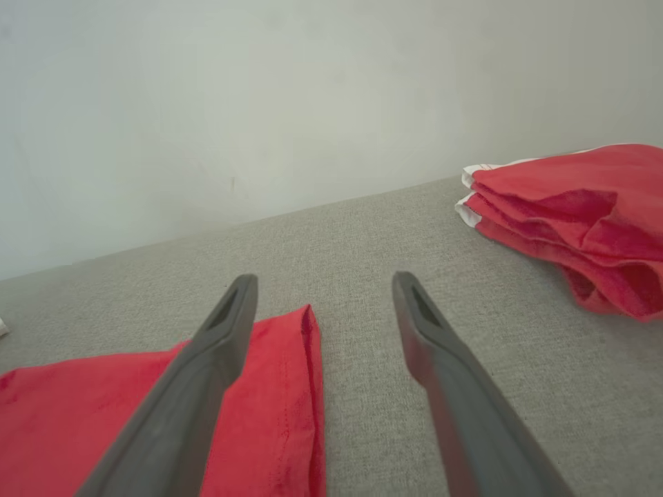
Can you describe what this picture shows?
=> Two dark gripper fingers reach over a grey surface with red cloth at the lower left and a folded red and white pile of cloth at the right, against a pale wall.
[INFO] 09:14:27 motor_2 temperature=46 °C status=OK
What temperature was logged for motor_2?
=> The logged temperature for motor_2 was 46 °C.
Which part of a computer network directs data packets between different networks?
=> A router directs data packets between different networks.
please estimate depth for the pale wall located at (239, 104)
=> 0.448 metres
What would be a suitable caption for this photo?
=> Red fabric lies on a grey surface in front of a robot gripper.
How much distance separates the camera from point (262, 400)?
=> 0.159 metres
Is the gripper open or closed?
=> The gripper is open, with a clear gap between its two fingers.
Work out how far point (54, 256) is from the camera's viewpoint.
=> 0.554 metres
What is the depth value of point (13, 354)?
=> 0.242 metres
